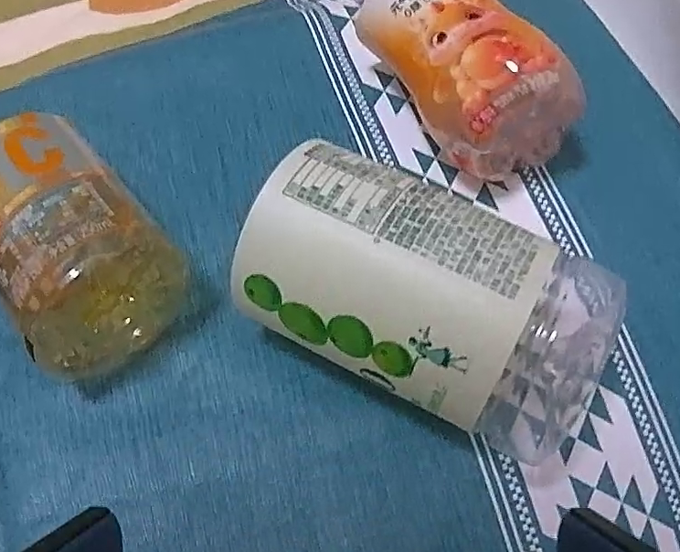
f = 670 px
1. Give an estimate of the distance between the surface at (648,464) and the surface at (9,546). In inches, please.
8.8 in
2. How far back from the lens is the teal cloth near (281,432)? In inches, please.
8.7 in
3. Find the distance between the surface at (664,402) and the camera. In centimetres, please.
22.2 cm
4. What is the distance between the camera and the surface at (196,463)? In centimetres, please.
21.6 cm
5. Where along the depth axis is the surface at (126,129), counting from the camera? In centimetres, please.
28.9 cm
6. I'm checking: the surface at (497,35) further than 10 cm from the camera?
Yes
